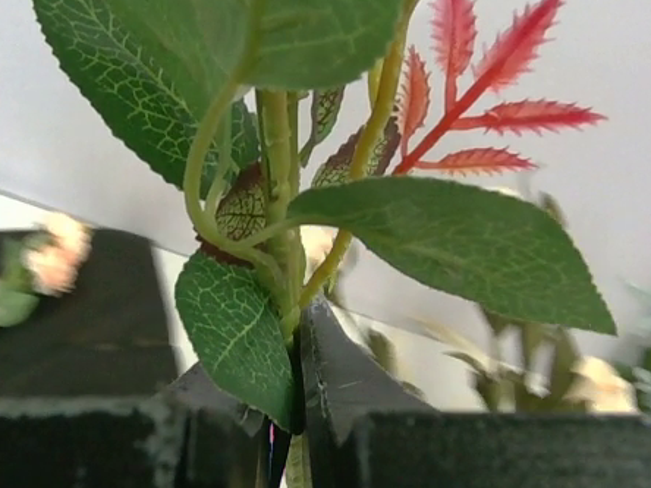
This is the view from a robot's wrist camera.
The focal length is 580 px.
The z-distance from the camera to the spot at pixel x=267, y=138 is 9.3 cm.
In camera coordinates, the spot at pixel x=629, y=179 has a depth of 65.5 cm.
The depth of the spot at pixel x=8, y=129 is 83.1 cm.
The estimated depth of the spot at pixel x=60, y=15 from the camera is 9.6 cm.
The spot at pixel x=469, y=213 lies at roughly 8.1 cm from the camera.
Looking at the spot at pixel x=0, y=40 and the spot at pixel x=554, y=447, what sits nearer the lens is the spot at pixel x=554, y=447.
